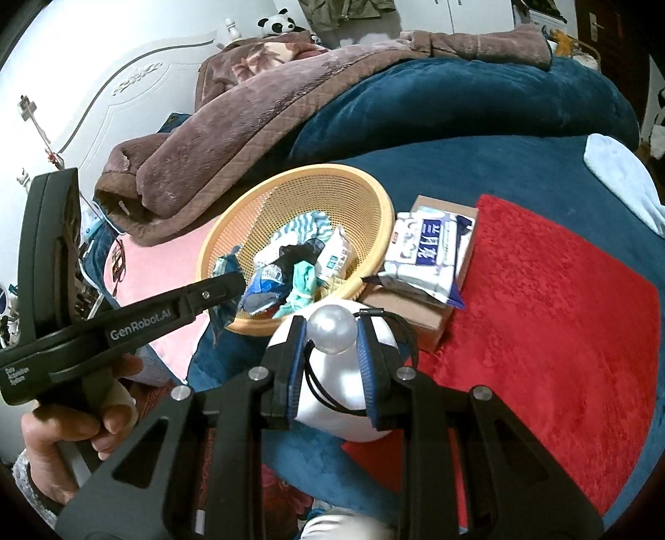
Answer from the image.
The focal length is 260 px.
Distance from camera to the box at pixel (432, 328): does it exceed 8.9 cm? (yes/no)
Yes
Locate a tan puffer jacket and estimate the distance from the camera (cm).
No tan puffer jacket in view, so I can't say.
